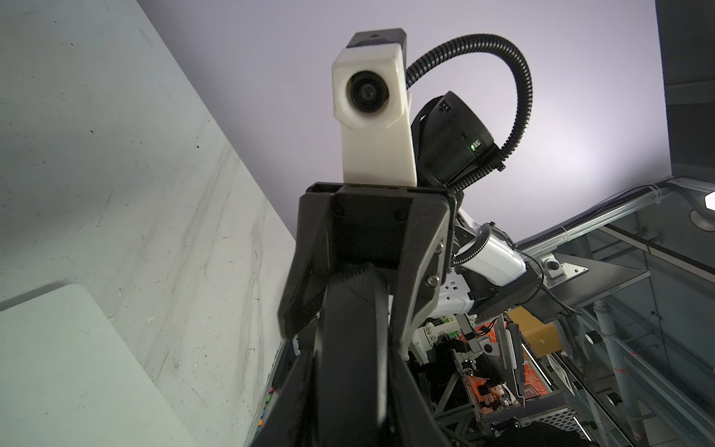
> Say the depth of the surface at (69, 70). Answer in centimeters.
The surface at (69, 70) sits about 32.2 cm away.
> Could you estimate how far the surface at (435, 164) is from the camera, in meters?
0.213 m, roughly.
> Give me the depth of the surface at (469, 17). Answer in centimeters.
The depth is 56.2 cm.
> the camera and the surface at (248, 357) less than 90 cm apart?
Yes
